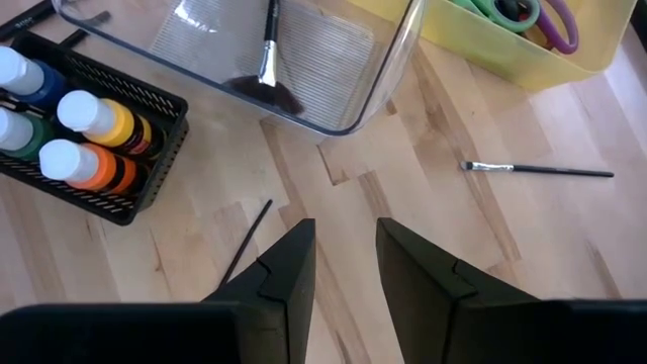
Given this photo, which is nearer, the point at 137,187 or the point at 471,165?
the point at 137,187

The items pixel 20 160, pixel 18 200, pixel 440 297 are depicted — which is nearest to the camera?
pixel 440 297

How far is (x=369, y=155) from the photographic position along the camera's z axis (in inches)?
12.74

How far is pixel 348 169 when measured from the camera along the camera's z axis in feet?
1.05

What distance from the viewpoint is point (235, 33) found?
33.1 centimetres

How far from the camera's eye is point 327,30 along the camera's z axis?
13.19 inches

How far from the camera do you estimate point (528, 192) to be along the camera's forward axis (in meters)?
0.33

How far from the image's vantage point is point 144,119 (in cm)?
27.3

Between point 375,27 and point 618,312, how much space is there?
0.35m

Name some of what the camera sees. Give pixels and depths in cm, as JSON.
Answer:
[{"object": "thin brush", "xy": [246, 240], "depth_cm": 31.0}, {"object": "paint bottles", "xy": [69, 160], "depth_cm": 21.4}]

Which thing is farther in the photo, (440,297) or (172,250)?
(172,250)

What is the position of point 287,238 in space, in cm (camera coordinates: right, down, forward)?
(-0.9, 1.5, 8.9)

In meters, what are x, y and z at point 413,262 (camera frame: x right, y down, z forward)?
(0.021, 0.018, 0.074)

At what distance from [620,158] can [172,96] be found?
43.3cm

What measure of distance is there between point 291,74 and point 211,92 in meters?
0.08

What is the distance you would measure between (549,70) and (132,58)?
392 millimetres

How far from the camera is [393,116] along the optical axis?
0.33 meters

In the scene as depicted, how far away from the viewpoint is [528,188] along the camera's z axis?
32.6 centimetres
